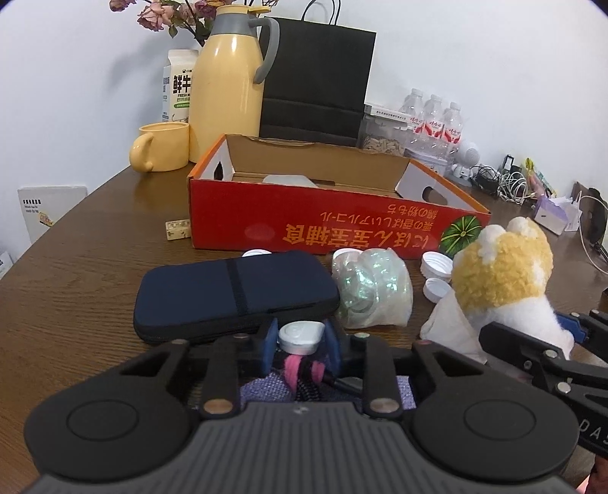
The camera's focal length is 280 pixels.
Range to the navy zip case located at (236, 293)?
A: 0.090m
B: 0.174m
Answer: B
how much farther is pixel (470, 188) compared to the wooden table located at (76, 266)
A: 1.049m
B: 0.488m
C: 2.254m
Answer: B
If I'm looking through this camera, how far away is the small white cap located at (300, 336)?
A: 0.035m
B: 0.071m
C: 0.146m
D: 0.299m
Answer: C
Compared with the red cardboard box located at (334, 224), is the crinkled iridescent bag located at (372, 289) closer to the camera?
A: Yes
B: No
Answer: A
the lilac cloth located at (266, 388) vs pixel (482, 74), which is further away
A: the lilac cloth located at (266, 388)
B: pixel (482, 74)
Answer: B
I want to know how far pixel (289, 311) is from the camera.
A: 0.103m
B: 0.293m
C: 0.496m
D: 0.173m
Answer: D
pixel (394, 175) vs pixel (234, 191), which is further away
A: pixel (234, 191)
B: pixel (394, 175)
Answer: B
